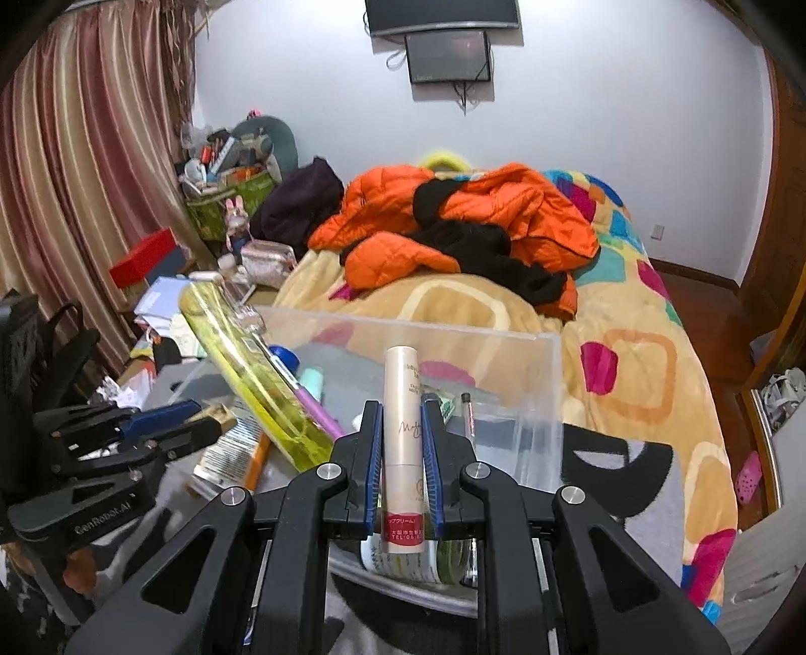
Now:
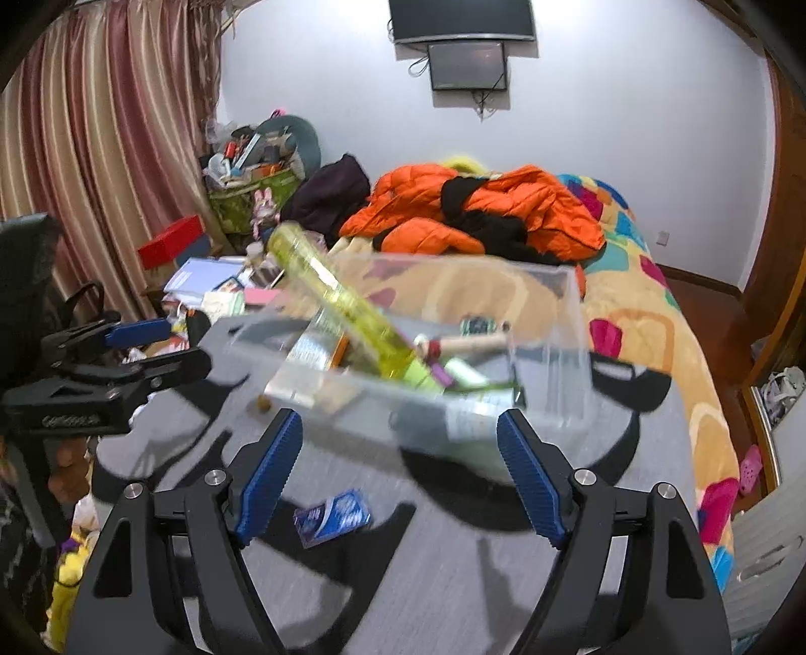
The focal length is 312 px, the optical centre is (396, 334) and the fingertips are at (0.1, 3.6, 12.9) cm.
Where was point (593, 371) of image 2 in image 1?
[574, 457]
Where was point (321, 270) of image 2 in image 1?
[230, 346]
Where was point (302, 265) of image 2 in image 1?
[213, 336]
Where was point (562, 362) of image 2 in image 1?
[536, 446]
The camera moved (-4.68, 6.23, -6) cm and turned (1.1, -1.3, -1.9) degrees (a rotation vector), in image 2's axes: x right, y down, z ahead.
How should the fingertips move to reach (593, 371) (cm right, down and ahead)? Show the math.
Match in image 1: (574, 457)
Lens distortion: too large to triangulate
Estimated depth ≈ 23.1 cm
Right of the camera ≈ 17.1 cm
Down from the camera ≈ 3.1 cm
Offset = (right, down, depth) − fingertips = (17.1, 3.1, 23.1) − (0.1, 3.6, 12.9) = (17.0, -0.5, 10.2) cm
Between the fingers? no
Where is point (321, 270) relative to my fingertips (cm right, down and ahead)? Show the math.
Match in image 1: (230, 346)
Lens distortion: too large to triangulate
Estimated depth ≈ 25.2 cm
Right of the camera ≈ -6.3 cm
Down from the camera ≈ -5.4 cm
Offset = (right, down, depth) − fingertips = (-6.3, -5.4, 25.2) − (0.1, 3.6, 12.9) = (-6.4, -9.0, 12.3) cm
Between the fingers? no
